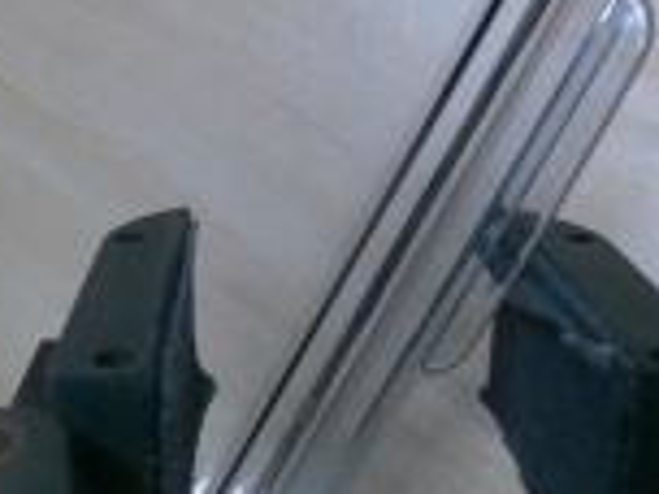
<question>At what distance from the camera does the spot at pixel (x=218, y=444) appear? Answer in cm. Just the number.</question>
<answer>12.4</answer>
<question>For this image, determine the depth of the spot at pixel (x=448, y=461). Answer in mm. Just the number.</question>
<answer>112</answer>
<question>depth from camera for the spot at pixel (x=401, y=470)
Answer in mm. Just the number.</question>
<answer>114</answer>
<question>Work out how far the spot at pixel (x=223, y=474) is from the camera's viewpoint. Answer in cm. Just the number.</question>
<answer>12.3</answer>
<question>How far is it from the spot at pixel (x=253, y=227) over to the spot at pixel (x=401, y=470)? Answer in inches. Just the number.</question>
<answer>1.5</answer>
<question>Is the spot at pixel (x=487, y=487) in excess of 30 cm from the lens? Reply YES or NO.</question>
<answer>NO</answer>
